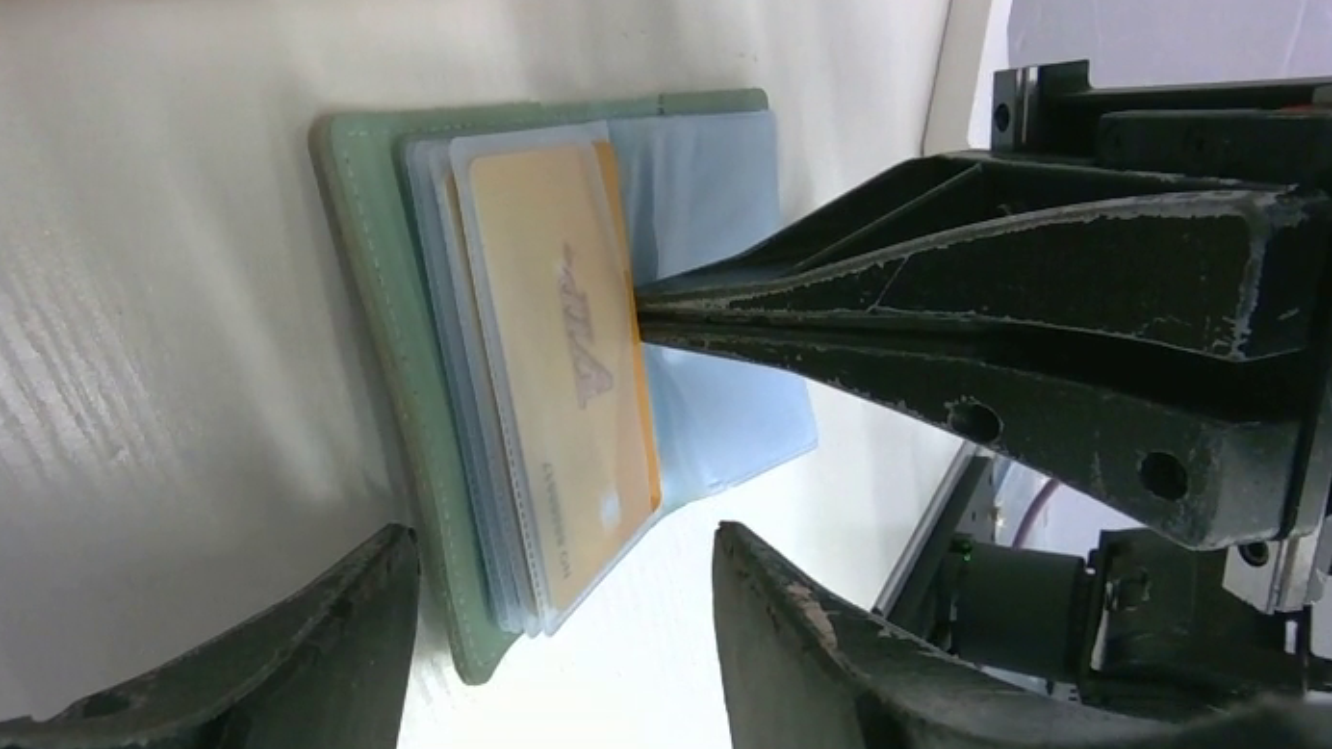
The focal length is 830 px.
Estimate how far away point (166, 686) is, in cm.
7.9
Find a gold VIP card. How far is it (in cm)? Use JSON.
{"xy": [551, 233], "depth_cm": 15.9}
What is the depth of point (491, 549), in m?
0.159
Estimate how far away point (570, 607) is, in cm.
17.1
